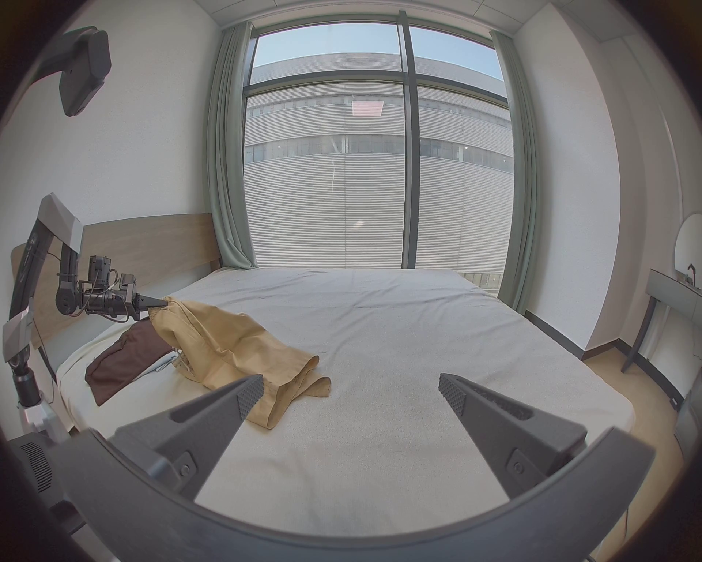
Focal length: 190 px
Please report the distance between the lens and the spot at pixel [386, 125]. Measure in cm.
126.2 centimeters.
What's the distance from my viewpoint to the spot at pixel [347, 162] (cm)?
About 137.1 centimeters from the camera.
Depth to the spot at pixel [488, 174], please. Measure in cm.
124.3 centimeters from the camera.
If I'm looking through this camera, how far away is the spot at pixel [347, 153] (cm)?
Around 134.6 centimeters.
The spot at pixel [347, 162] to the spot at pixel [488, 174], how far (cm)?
~119.3 centimeters
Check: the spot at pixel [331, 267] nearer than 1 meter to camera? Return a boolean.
false
